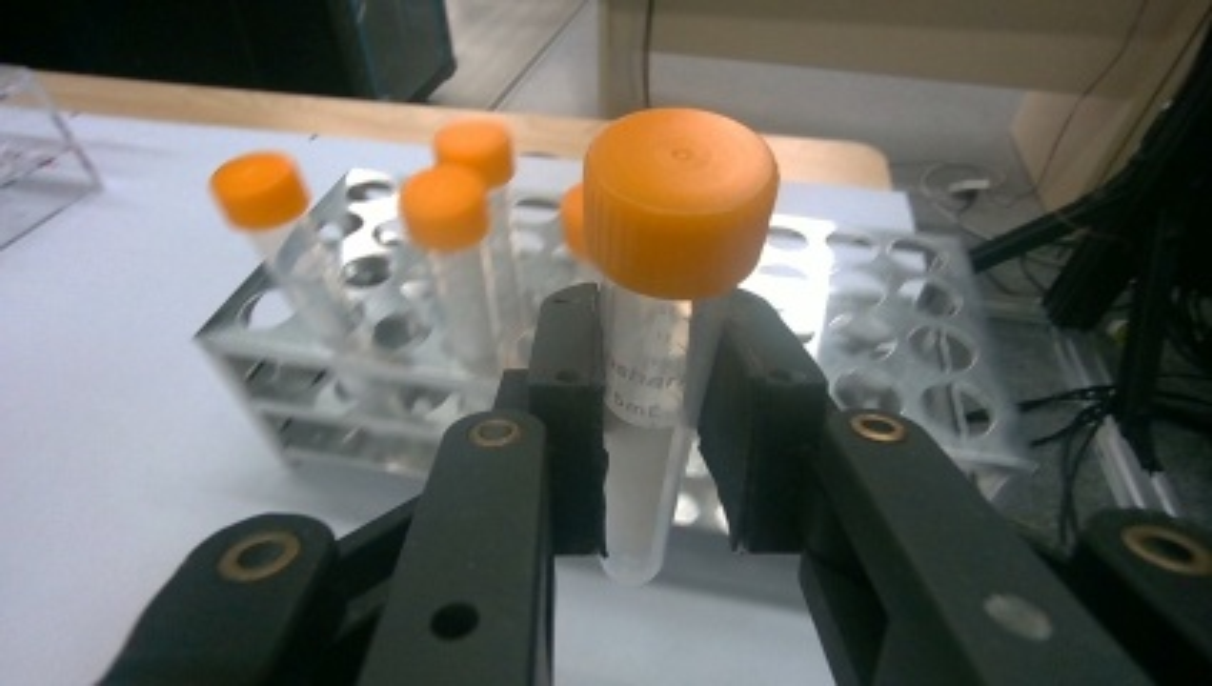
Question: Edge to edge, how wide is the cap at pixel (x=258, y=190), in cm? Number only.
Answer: 2.0

